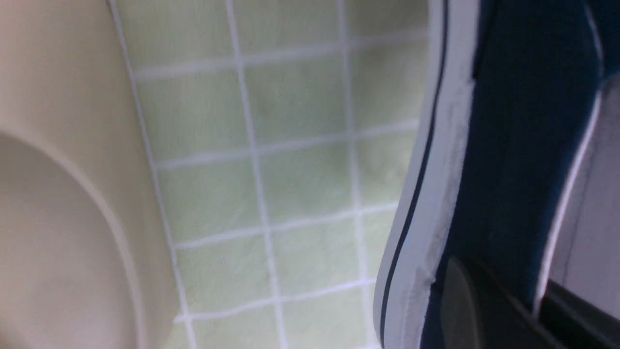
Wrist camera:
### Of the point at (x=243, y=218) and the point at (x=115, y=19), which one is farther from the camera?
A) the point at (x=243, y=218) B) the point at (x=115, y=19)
A) the point at (x=243, y=218)

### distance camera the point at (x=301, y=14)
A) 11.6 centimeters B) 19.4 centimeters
B) 19.4 centimeters

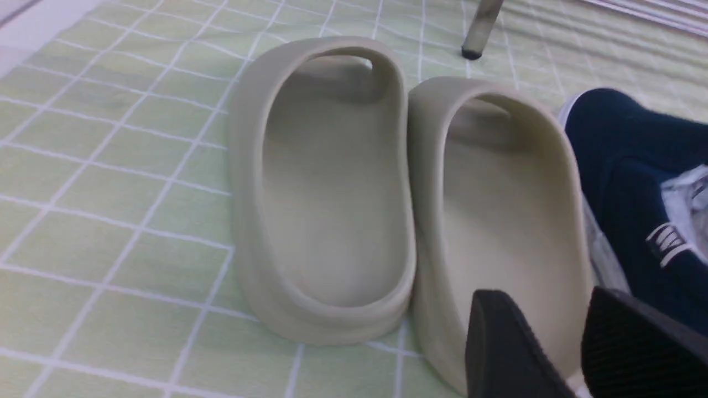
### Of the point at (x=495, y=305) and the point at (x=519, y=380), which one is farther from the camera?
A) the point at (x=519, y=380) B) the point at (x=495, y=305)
B) the point at (x=495, y=305)

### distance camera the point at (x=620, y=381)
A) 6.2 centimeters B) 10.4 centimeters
B) 10.4 centimeters

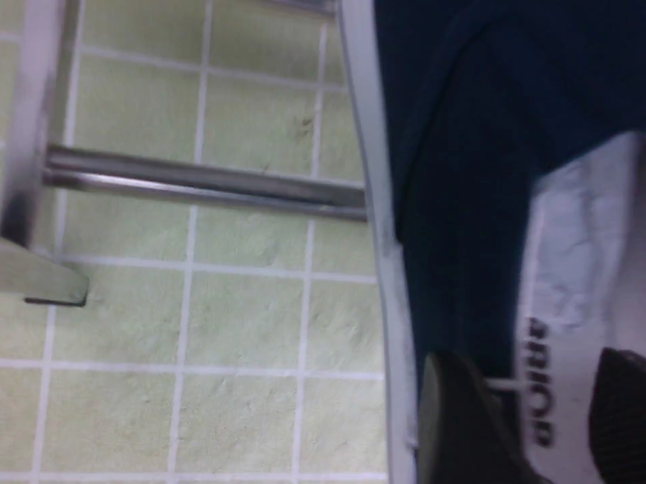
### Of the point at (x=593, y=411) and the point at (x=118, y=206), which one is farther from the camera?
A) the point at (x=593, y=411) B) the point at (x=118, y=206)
B) the point at (x=118, y=206)

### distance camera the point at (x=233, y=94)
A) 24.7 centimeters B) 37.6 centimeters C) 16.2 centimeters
A) 24.7 centimeters

